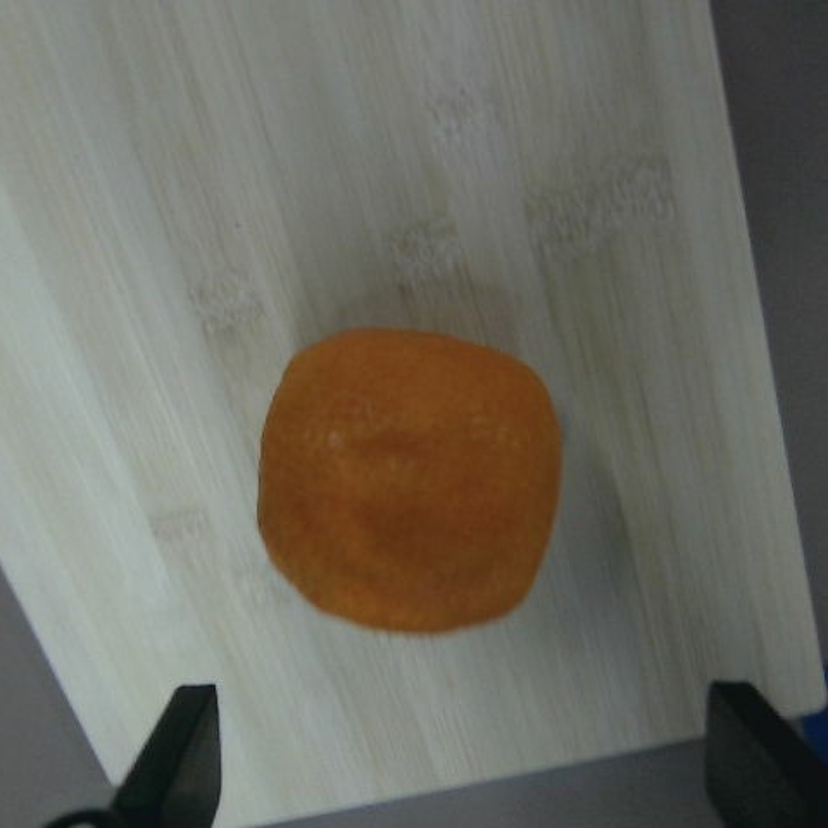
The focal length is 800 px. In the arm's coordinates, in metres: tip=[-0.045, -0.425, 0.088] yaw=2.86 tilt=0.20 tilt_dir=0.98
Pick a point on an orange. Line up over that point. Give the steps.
Orange: pixel (411, 452)
Spot straight below the gripper: (455, 640)
Error right in the image ≈ -0.009 m
Error up in the image ≈ 0.046 m
Image right, in the arm's axes = (cos(yaw), sin(yaw)) = (cos(2.86), sin(2.86)) = (-0.961, 0.278)
Image up, in the arm's axes = (-sin(yaw), cos(yaw)) = (-0.278, -0.961)
Move = error right · image right + error up · image up = -0.009 · (-0.961, 0.278) + 0.046 · (-0.278, -0.961) = (-0.004, -0.047) m
Target = tip + move = (-0.045, -0.425) + (-0.004, -0.047) = (-0.049, -0.472) m
Length of the move = √((-0.004)² + (-0.047)²) = 0.047 m
Lined up before moving (within 0.02 m)? 0.047 ≥ 0.02, so no
